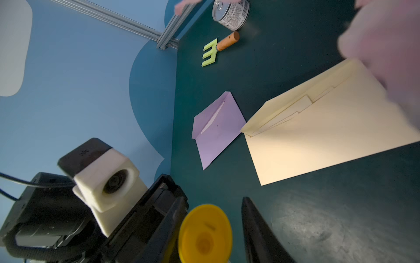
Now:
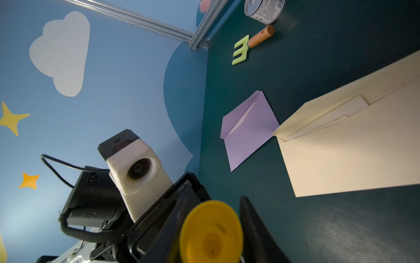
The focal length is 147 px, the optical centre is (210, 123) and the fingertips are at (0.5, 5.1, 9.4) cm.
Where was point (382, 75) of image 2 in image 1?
[320, 79]
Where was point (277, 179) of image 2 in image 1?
[244, 172]
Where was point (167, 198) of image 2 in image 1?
[143, 205]
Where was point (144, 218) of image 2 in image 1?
[119, 230]
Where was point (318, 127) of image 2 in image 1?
[276, 122]
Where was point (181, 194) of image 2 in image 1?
[160, 198]
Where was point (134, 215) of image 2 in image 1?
[106, 230]
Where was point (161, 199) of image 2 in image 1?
[137, 206]
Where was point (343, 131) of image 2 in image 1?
[295, 125]
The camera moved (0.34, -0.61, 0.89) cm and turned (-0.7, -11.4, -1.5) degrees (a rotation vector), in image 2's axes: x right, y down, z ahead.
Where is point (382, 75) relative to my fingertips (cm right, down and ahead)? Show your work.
Match in image 1: (320, 79)
Lens distortion: small
Corrected for the turn = (320, 79) rotated by (0.7, 11.4, 1.5) degrees = (377, 72)
Parallax in x = 377 − 382 = -5 px, too small to triangulate
Depth by eye ≈ 18.1 cm
Right of the camera ≈ 21.4 cm
Down from the camera ≈ -5.3 cm
Offset = (right, down, depth) − fingertips = (21.4, -5.3, 18.1) − (0.5, 5.1, 9.4) = (20.9, -10.4, 8.7) cm
If I closed now, would that point be between the fingertips? no
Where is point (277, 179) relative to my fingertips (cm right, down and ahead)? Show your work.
Match in image 1: (244, 172)
Lens distortion: small
Corrected for the turn = (244, 172) rotated by (0.7, 11.4, 1.5) degrees = (275, 175)
Parallax in y = 175 − 179 = -4 px, too small to triangulate
Depth by eye ≈ 30.7 cm
Right of the camera ≈ 14.1 cm
Down from the camera ≈ 11.0 cm
Offset = (right, down, depth) − fingertips = (14.1, 11.0, 30.7) − (0.5, 5.1, 9.4) = (13.6, 5.9, 21.3) cm
If I closed now, would that point be between the fingertips? no
